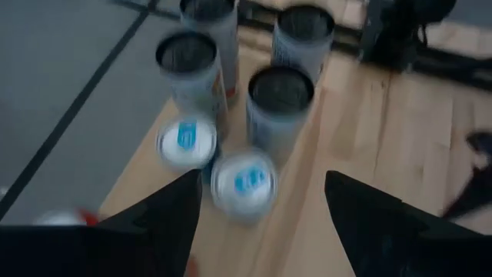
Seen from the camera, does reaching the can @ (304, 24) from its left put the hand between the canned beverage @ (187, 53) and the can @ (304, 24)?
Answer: yes
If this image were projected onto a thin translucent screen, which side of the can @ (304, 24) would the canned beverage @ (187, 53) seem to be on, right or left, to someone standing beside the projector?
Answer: left
